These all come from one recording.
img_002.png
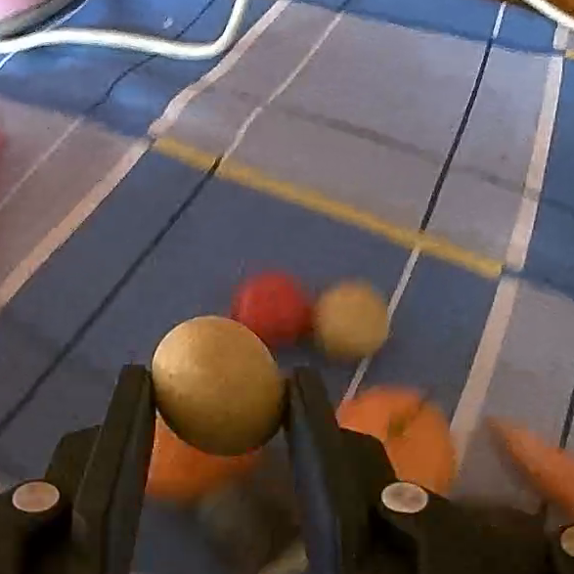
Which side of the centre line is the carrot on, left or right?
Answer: right
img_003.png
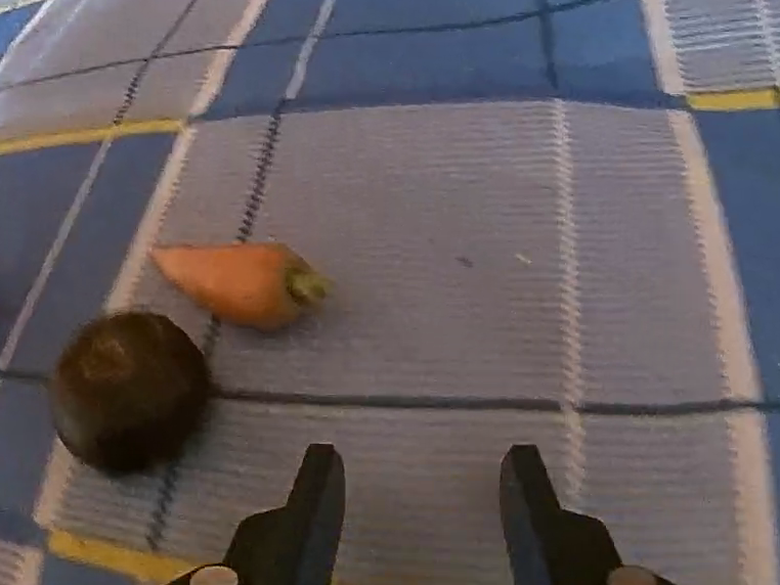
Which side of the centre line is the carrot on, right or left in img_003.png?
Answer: left
